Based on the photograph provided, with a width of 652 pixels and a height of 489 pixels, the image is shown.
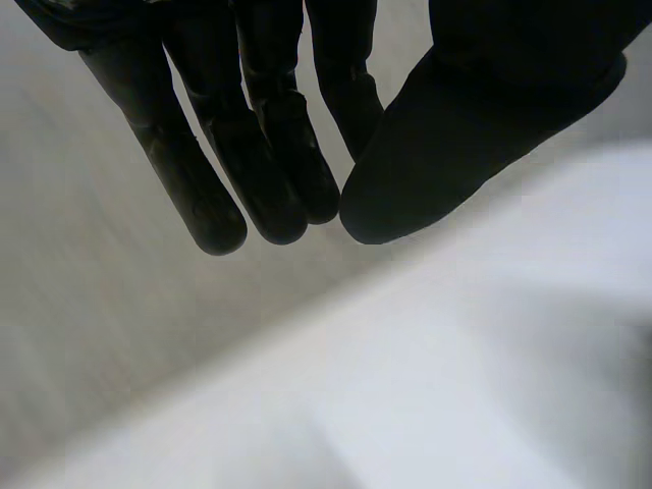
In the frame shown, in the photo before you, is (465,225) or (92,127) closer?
(92,127)

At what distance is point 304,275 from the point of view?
0.644 metres

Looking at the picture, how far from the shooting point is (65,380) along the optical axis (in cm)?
52.8

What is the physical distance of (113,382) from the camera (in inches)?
21.69

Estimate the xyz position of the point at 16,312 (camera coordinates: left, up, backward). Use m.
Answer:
(0.392, -0.081, -0.500)

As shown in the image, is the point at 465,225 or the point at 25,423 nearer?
the point at 25,423

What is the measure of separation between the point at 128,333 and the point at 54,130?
0.918 ft

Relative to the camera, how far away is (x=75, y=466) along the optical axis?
49.8 cm

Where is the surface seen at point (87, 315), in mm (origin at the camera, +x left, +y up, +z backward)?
(321, -90, -530)

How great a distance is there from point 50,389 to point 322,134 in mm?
524

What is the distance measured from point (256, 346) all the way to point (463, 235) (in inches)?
15.72

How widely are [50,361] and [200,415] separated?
21.3 centimetres

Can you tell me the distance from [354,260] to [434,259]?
0.132 metres

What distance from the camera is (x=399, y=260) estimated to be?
708mm

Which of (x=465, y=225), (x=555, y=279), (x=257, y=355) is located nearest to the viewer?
(x=555, y=279)

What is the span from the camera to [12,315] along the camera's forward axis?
1.638 ft

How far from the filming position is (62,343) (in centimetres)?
52.3

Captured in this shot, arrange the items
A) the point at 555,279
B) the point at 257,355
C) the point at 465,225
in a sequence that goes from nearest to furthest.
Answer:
the point at 555,279 < the point at 257,355 < the point at 465,225

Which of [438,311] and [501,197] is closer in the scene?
[438,311]

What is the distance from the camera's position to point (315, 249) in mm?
647

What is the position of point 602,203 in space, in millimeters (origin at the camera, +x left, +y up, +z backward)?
(-432, 70, -621)

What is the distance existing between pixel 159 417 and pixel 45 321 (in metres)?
0.193

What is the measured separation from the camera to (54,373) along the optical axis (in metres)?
0.523
